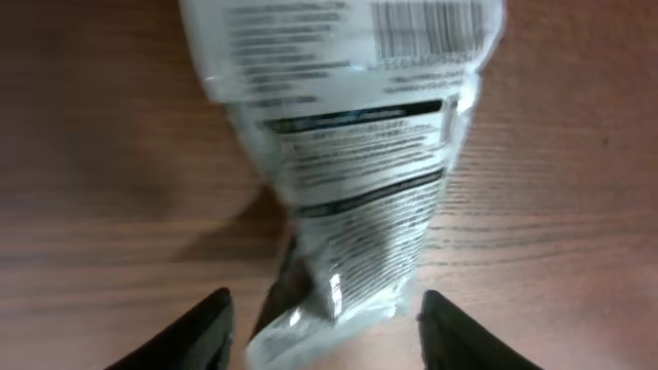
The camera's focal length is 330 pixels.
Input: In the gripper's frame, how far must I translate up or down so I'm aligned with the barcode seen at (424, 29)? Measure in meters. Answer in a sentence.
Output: The up/down move of the end effector in its own frame that lines it up with the barcode seen at (424, 29) is 0.072 m up.
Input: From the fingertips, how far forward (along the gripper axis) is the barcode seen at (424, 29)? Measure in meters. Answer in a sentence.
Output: The approach depth from the fingertips to the barcode seen at (424, 29) is about 0.017 m.
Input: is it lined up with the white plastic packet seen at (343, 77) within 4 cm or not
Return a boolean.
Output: false
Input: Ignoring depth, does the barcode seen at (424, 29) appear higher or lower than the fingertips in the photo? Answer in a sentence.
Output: The barcode seen at (424, 29) is higher in the photo.
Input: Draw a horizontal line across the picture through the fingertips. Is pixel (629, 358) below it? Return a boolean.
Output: True.
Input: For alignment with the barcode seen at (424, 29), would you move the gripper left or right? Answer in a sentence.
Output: In this image, the barcode seen at (424, 29) sits on the gripper's right.
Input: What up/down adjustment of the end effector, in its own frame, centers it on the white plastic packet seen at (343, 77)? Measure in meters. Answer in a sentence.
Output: For the arm to point straight at the white plastic packet seen at (343, 77), its up/down shift in gripper coordinates is 0.062 m up.
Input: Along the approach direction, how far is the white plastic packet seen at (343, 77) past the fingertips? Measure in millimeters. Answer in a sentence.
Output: The approach depth from the fingertips to the white plastic packet seen at (343, 77) is about 7 mm.
